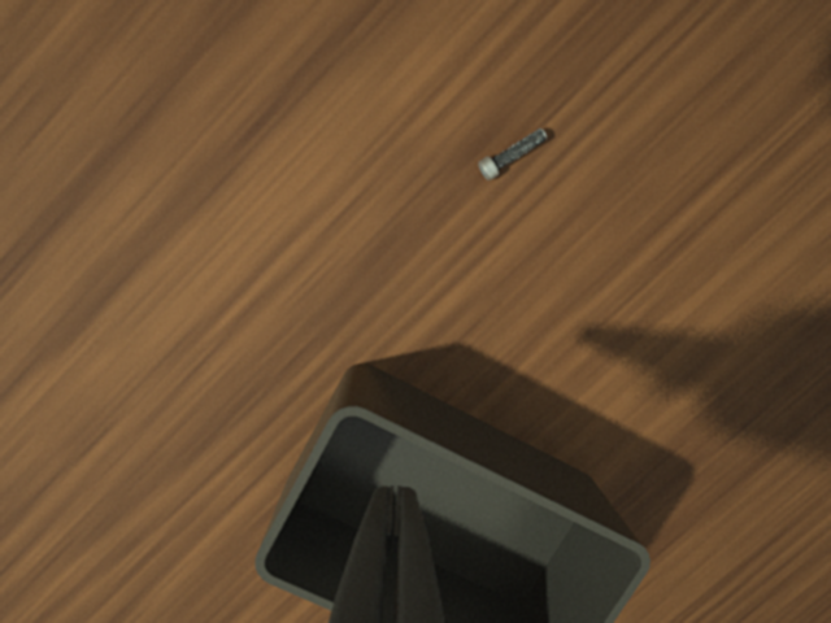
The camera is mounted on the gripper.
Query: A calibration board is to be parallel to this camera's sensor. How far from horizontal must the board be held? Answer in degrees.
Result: 11
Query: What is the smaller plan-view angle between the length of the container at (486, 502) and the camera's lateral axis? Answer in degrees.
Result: 28
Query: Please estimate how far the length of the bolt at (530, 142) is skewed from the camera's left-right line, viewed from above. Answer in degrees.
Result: 32
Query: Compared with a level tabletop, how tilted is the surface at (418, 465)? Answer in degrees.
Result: 0
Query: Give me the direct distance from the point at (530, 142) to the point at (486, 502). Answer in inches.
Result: 6.5
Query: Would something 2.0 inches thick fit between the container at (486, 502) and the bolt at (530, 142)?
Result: Yes
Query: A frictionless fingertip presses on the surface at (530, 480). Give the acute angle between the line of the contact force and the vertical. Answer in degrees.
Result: 90
